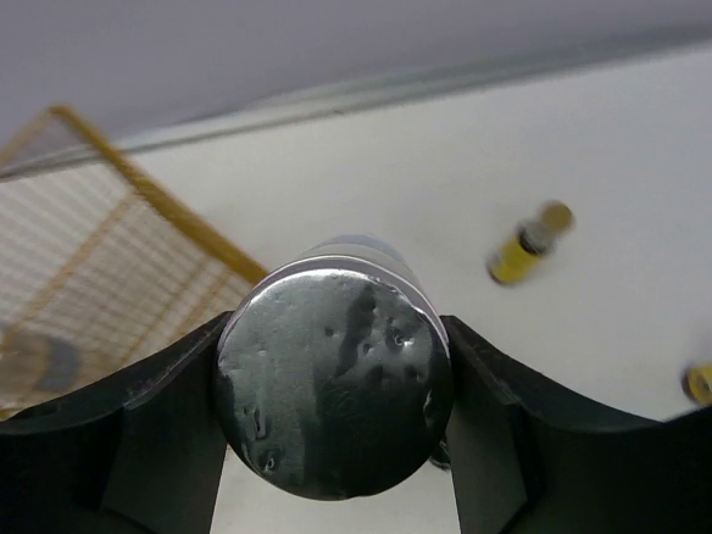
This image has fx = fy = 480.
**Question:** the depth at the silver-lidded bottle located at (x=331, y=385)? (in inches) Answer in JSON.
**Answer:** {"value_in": 4.2}

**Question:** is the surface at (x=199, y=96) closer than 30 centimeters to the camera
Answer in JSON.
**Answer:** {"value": false}

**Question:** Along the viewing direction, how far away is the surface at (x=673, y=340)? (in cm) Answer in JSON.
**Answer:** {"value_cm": 53.1}

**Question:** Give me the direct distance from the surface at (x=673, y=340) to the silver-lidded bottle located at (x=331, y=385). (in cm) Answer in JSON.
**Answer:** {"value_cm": 56.3}

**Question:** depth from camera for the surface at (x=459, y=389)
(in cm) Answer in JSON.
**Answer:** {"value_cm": 11.5}

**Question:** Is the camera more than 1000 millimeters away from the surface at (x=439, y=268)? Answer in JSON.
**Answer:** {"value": false}

